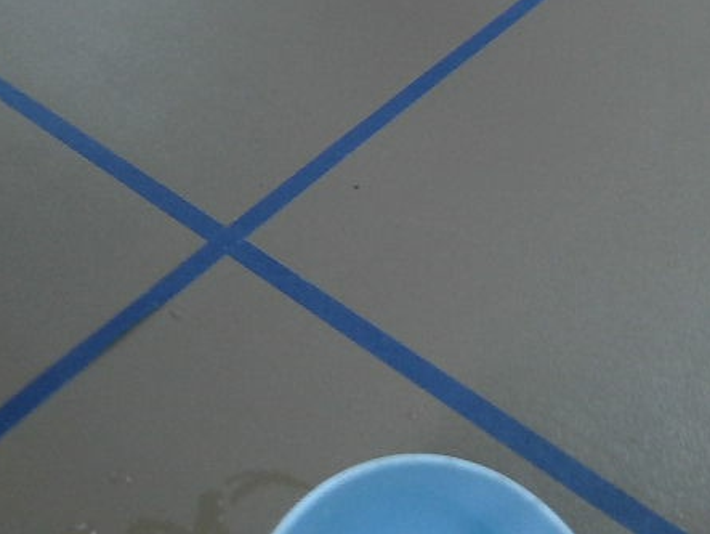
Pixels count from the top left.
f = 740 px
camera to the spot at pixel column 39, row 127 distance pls 13.3 in from the camera.
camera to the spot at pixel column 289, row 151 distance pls 12.9 in from the camera.
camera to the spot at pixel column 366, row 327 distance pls 10.5 in from the camera.
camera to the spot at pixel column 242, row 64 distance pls 14.6 in from the camera.
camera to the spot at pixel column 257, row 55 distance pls 14.7 in from the camera.
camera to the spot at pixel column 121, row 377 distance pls 10.0 in from the camera.
